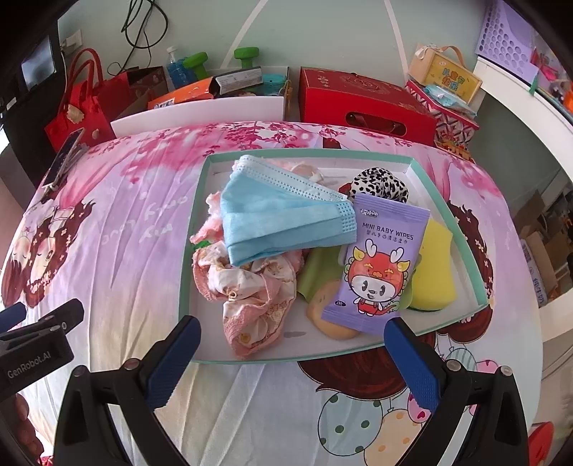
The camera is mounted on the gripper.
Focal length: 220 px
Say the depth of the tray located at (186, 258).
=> 17.7 cm
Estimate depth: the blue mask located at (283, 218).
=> 13.3 cm
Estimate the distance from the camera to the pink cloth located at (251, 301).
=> 14.8 cm
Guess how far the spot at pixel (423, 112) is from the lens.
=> 38.7 cm
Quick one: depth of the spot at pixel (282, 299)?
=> 16.2 cm
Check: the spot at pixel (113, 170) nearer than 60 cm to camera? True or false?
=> true
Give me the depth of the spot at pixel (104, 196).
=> 24.3 cm
